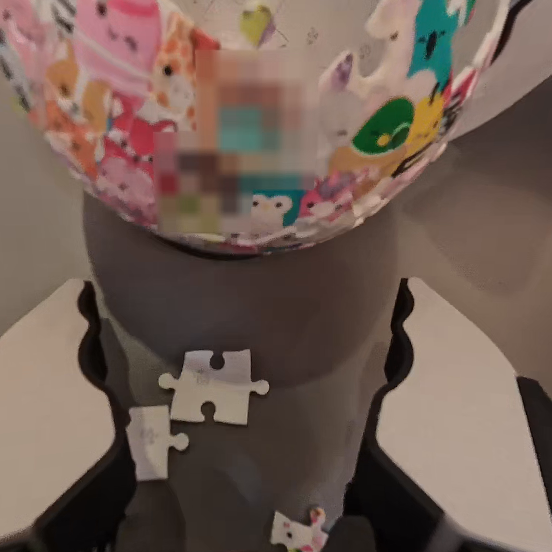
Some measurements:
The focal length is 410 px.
Q: Using depth, how far is the surface at (x=392, y=262) from the surface at (x=52, y=229)? [inches]
A: around 5.6 inches
Q: Find the distance between the surface at (x=421, y=25) and the camera. [inches]
A: around 3.0 inches
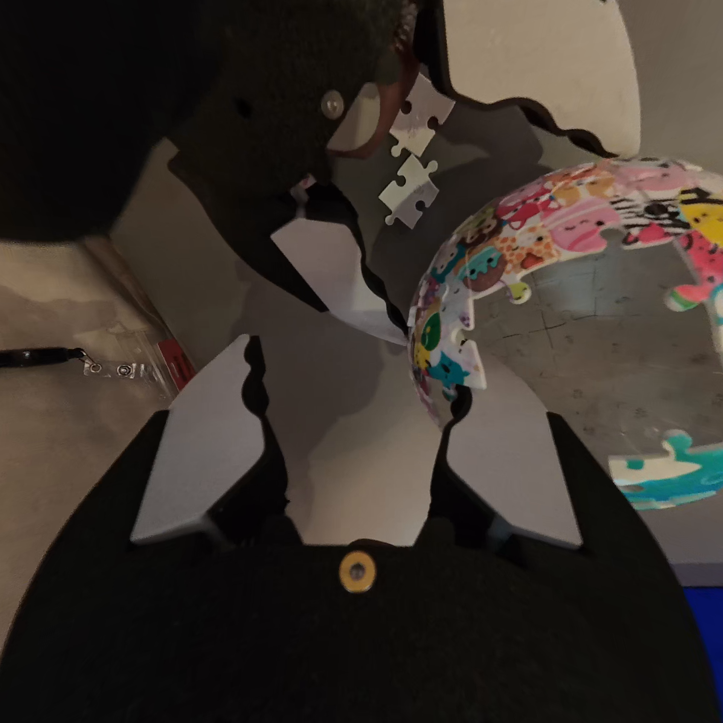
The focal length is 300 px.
Q: Using depth, how far is the surface at (x=172, y=490) from the surface at (x=648, y=53)? [inches]
A: around 9.6 inches
Q: Find the distance between the surface at (x=172, y=490) and the camera. [inches]
A: around 2.5 inches
